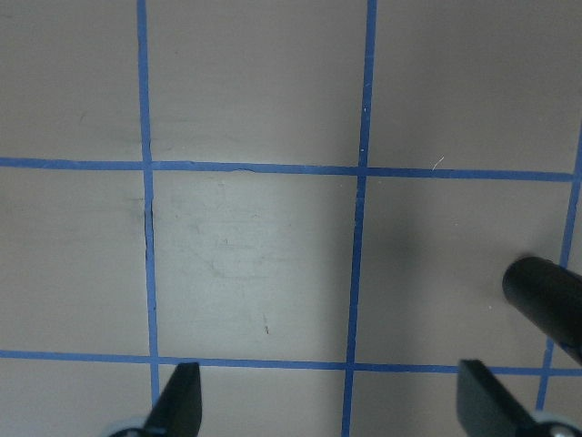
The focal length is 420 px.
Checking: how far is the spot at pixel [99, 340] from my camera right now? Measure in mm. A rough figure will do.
approximately 514 mm
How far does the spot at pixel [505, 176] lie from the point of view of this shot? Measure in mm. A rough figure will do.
approximately 470 mm
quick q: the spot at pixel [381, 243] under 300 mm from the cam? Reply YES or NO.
NO
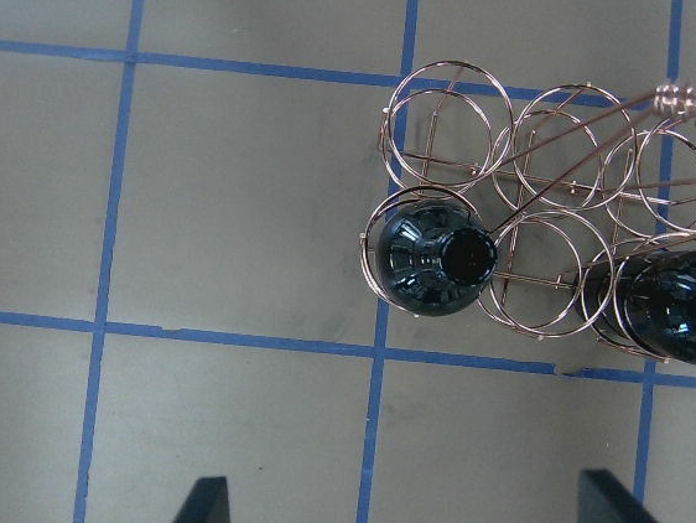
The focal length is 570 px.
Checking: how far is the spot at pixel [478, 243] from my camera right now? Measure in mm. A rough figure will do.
approximately 244 mm
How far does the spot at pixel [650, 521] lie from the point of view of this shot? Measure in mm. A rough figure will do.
approximately 116 mm
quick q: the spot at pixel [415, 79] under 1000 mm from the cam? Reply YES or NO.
YES
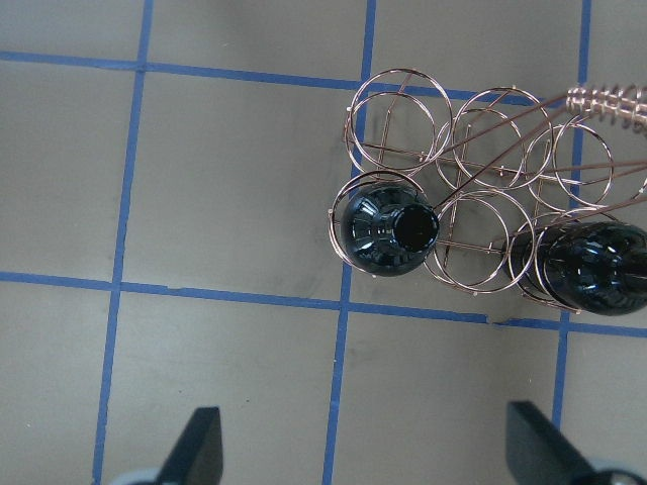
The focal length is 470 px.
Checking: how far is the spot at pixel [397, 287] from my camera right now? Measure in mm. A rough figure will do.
approximately 501 mm
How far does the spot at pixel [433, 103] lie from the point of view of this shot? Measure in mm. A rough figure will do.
approximately 506 mm
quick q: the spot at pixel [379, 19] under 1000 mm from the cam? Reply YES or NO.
YES
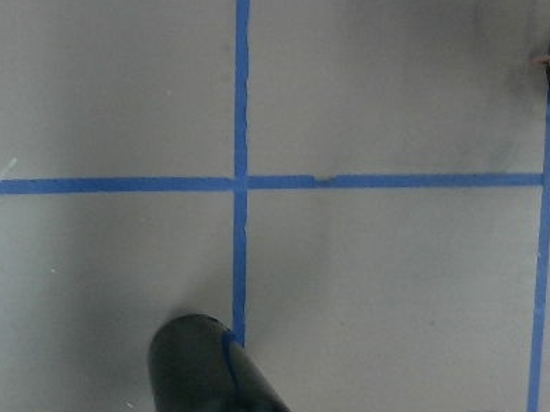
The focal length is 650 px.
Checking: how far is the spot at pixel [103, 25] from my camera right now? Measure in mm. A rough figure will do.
approximately 417 mm
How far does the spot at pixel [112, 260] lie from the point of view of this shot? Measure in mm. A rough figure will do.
approximately 439 mm
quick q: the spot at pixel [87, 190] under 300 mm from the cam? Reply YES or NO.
NO
